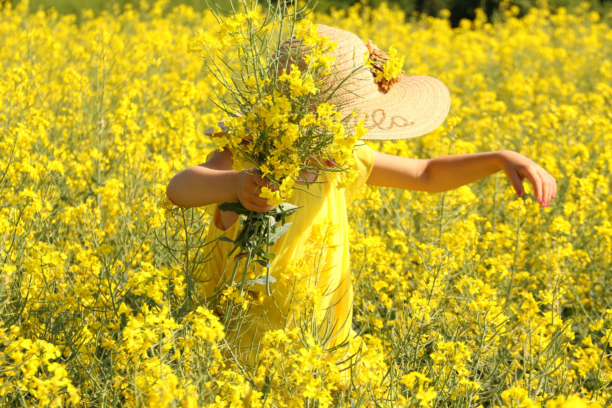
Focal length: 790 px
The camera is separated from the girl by 5 feet.
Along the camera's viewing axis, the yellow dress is 5 feet out.
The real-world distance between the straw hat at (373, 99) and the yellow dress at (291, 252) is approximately 1 foot.
